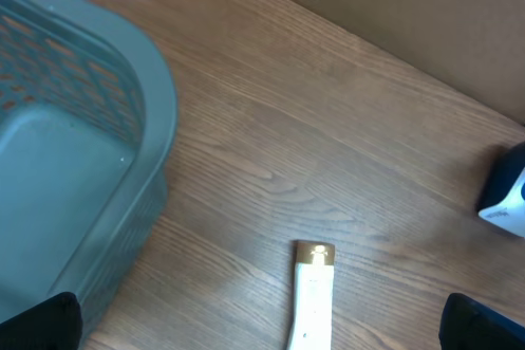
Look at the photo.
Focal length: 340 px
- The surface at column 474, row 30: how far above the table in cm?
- Its height is 9.7 cm.
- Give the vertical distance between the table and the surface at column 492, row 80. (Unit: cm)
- Its height is 4.5 cm.
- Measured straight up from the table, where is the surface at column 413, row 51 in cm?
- It's 2.0 cm up.
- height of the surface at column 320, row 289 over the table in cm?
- Its height is 3.2 cm.
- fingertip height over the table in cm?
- I'd estimate 36.6 cm.
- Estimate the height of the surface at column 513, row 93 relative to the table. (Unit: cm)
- It's 4.3 cm up.
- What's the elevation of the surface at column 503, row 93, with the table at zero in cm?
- Its height is 3.4 cm.
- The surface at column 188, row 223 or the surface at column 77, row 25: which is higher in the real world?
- It's the surface at column 77, row 25.
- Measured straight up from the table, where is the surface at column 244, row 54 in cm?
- It's 0.0 cm up.
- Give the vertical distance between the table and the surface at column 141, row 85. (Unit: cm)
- It's 27.6 cm up.
